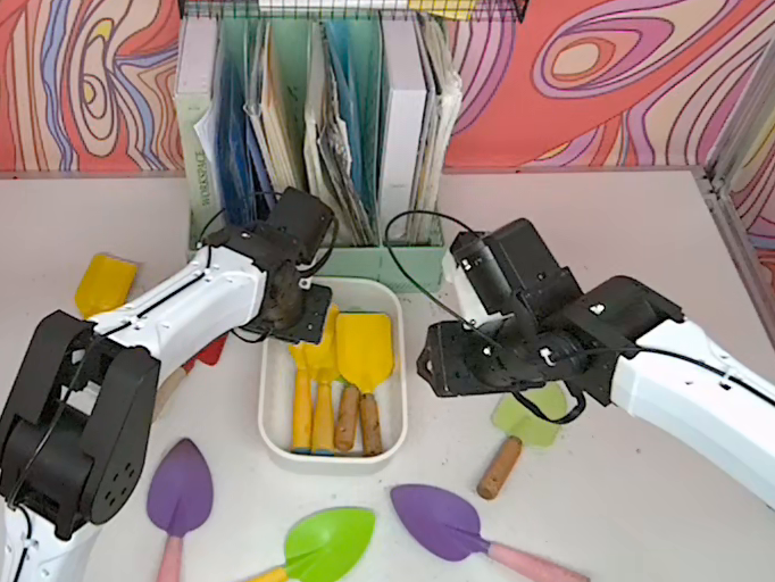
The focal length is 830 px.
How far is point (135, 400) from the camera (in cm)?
55.2
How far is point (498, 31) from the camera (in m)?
1.100
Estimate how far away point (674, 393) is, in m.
0.525
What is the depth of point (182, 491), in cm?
91.7
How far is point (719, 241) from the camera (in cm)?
116.1
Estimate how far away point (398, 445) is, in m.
0.889
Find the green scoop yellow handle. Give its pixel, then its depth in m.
(322, 549), 0.878 m
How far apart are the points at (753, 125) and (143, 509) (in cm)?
98.1
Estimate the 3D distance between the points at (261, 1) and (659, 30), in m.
0.569
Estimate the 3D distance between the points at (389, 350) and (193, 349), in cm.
39.7
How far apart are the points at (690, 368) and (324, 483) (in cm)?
48.7
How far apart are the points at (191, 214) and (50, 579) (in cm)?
55.6
